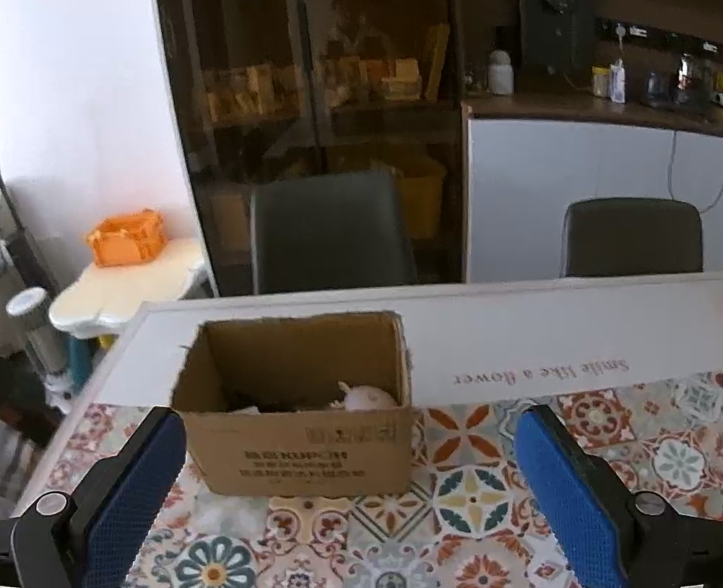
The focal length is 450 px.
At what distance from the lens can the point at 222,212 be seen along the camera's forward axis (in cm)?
143.4

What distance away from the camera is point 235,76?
1.177 meters

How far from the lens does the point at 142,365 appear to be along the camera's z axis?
2.273 feet

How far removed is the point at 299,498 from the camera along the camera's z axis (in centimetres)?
46.9

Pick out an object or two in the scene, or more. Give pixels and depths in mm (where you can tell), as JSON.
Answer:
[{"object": "patterned tile runner", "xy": [380, 551], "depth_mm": 405}, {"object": "cardboard box", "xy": [300, 407]}, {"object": "white worktop", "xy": [560, 327], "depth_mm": 688}]

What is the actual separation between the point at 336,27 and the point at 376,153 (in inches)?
16.47

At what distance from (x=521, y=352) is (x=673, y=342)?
11.17 inches

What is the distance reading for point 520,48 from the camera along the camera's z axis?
128.0cm

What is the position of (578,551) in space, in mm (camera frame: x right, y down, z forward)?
(47, 56, 76)

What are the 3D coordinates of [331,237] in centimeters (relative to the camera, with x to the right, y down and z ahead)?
(-7.3, -14.1, 110.1)

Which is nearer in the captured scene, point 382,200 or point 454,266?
point 382,200

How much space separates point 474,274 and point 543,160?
0.402 m

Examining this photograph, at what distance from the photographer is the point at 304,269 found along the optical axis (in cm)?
111.4

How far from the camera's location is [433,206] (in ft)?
4.600

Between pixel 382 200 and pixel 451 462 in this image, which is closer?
pixel 451 462

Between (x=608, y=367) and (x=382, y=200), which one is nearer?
(x=608, y=367)

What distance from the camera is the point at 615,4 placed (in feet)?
3.810

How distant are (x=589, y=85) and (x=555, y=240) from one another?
2.028ft
